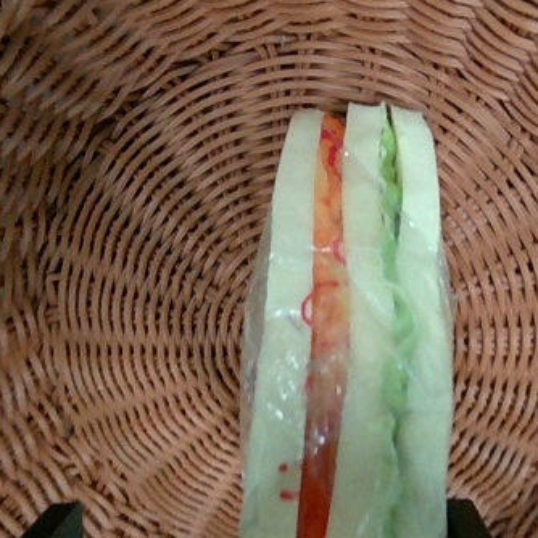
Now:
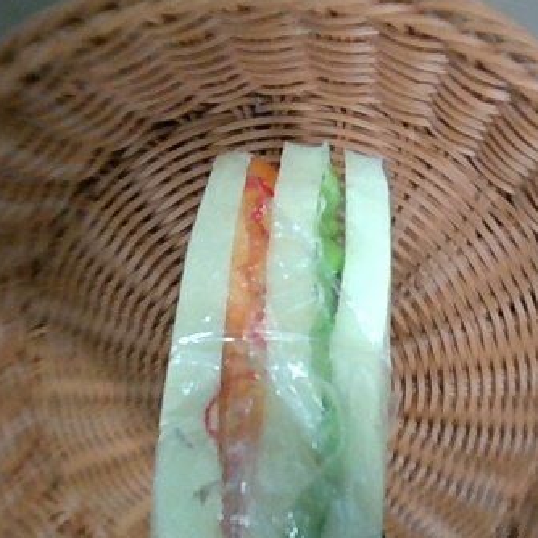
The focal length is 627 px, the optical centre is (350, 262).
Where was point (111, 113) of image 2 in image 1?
[131, 48]
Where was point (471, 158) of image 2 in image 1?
[504, 103]
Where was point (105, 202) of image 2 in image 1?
[123, 144]
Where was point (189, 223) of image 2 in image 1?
[208, 167]
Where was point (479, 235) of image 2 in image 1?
[510, 185]
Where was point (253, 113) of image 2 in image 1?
[278, 52]
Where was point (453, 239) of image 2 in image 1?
[483, 188]
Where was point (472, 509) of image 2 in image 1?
[495, 473]
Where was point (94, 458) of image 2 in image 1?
[106, 411]
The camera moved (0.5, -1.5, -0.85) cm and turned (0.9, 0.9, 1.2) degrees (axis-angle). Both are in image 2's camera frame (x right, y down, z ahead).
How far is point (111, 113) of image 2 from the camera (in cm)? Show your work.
Same point in image 1: (131, 48)
Lens distortion: small
Corrected for the turn = (131, 48) rotated by (-0.9, -0.9, -1.2) degrees = (117, 62)
Disparity in y = 62 - 113 = -51 px
Pixels from centre = 62 - 262 = -200 px
Depth = (focal length * move down - pixels from centre * move ahead) / disparity = (627 * (-1.5) - (-200) * (-0.85)) / (-51) = (-940.5 - 170) / (-51) = -1110.5 / (-51) = 21.8 cm
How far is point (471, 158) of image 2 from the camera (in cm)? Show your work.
Same point in image 1: (504, 103)
Lens distortion: small
Corrected for the turn = (504, 103) rotated by (-0.9, -0.9, -1.2) degrees = (490, 111)
Disparity in y = 111 - 158 = -47 px
Pixels from centre = 111 - 262 = -151 px
Depth = (focal length * move down - pixels from centre * move ahead) / disparity = (627 * (-1.5) - (-151) * (-0.85)) / (-47) = (-940.5 - 128.35) / (-47) = -1068.85 / (-47) = 22.7 cm
